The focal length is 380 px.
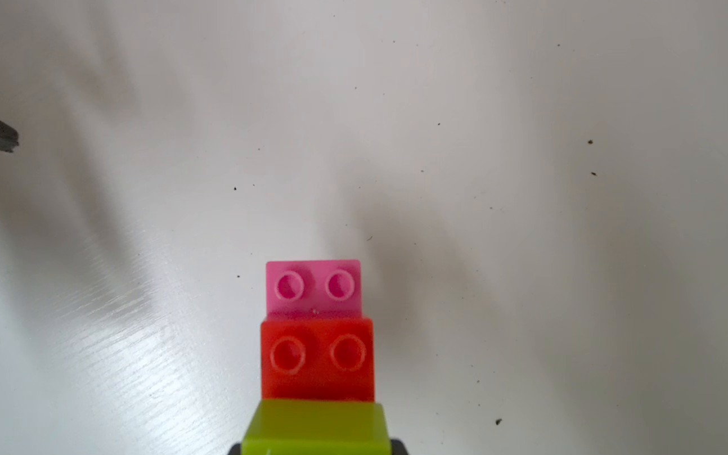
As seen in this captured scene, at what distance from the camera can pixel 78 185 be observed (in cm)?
18.9

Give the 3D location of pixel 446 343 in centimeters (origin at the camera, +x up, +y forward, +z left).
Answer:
(-6.5, 23.0, -4.7)

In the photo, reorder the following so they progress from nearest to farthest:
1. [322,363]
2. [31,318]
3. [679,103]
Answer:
[322,363] < [31,318] < [679,103]

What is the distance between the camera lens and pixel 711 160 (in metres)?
0.270

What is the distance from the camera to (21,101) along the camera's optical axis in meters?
0.185

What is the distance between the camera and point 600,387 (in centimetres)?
24.9

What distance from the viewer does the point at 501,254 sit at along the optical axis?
9.41 inches

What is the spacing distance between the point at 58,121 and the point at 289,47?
5.27 inches

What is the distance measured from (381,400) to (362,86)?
0.170m

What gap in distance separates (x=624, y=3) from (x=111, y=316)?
1.136 ft

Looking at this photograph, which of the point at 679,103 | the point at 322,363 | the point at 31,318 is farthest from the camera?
the point at 679,103

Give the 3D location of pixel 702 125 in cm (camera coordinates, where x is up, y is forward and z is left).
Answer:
(5.6, 27.0, -20.2)

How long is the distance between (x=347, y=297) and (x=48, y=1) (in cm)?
22.9

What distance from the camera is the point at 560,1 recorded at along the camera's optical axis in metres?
0.253

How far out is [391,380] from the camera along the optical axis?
222mm

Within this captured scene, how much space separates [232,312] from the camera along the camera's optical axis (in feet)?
0.670

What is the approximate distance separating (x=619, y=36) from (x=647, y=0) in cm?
2.7

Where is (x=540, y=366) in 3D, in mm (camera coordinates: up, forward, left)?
(-79, 242, -104)

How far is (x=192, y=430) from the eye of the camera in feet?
0.646

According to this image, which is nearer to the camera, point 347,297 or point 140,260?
point 347,297

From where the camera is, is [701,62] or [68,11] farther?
[701,62]

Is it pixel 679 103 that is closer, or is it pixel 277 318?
pixel 277 318

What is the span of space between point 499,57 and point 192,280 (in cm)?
21.5
